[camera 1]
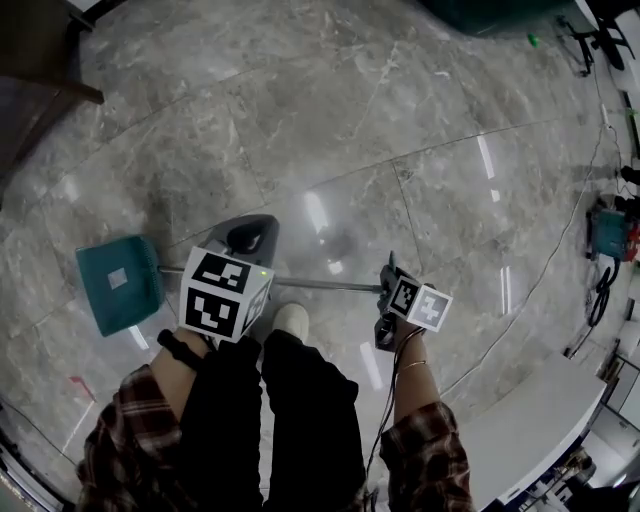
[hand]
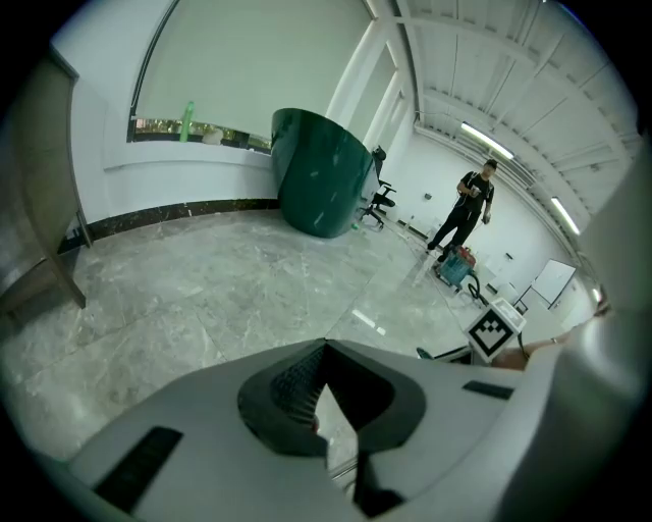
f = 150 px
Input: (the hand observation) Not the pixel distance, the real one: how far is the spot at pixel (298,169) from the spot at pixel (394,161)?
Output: Straight line: 358.6 centimeters.
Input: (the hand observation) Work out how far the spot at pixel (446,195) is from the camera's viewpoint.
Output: Somewhere near 326.2 centimeters.
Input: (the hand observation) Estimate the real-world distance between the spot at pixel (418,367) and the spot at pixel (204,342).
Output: I'd say 49.9 centimeters.
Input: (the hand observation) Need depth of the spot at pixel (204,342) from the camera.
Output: 33.8 centimeters.
